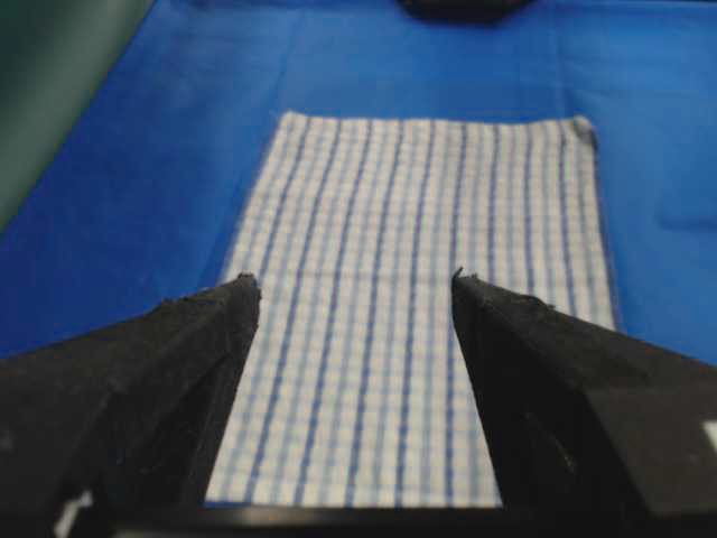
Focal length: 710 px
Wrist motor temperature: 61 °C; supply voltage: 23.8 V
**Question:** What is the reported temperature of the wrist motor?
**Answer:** The reported wrist motor temperature is 61 °C.

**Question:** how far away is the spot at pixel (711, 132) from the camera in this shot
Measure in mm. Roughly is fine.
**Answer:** 622 mm.

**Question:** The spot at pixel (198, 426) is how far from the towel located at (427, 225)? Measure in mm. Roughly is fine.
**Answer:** 419 mm.

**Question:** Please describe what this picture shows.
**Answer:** The picture shows a striped cloth laid flat on a blue surface, with two dark gripper fingers in the foreground.

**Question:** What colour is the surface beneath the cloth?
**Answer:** The surface beneath the cloth is blue.

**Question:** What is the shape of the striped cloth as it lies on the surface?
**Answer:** Roughly rectangular

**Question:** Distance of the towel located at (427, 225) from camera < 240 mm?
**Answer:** No.

